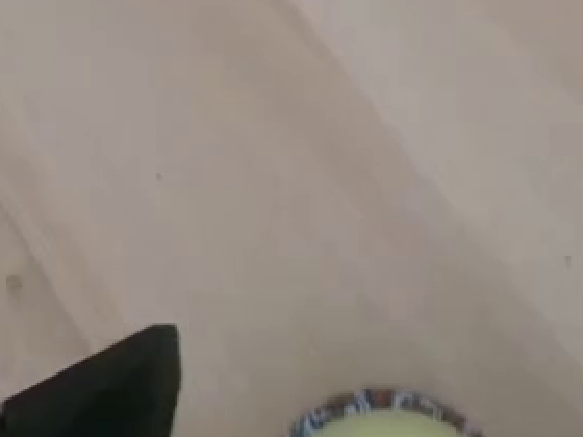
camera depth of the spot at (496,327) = 187 millimetres
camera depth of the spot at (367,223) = 195 millimetres
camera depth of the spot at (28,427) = 70 millimetres
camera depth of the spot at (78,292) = 195 millimetres
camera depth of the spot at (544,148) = 198 millimetres
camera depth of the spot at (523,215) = 194 millimetres
